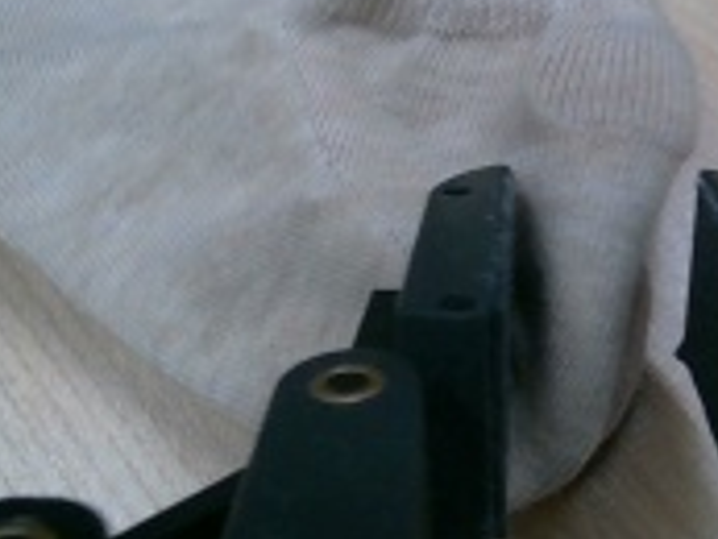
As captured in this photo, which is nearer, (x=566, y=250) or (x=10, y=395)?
(x=566, y=250)

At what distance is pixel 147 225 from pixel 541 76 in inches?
2.05

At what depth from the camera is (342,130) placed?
11.7cm

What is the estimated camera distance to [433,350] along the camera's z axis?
2.85 inches

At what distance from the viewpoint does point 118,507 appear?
4.64 inches

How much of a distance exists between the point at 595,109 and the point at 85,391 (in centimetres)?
7.5

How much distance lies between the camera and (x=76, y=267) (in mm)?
114

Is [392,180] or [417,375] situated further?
[392,180]

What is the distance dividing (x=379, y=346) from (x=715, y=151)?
69 millimetres

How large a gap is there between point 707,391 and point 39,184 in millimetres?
84

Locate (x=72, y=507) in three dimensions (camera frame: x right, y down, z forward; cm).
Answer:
(-1.9, 1.6, 6.7)

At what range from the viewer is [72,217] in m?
0.117

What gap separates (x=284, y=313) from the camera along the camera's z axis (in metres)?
0.104

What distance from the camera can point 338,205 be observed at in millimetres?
106

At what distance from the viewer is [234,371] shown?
0.102 m

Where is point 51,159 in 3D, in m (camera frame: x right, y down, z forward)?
(-0.038, -0.014, 0.123)

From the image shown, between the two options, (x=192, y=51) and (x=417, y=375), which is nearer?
(x=417, y=375)

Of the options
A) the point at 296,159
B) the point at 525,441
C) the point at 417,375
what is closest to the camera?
the point at 417,375

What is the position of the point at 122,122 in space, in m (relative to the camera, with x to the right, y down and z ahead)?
(-0.030, -0.020, 0.125)

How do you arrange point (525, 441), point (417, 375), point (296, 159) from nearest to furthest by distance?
point (417, 375)
point (525, 441)
point (296, 159)

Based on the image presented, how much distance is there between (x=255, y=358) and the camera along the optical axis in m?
0.103

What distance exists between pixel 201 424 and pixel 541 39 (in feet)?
0.216

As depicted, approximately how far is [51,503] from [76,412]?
0.059 meters
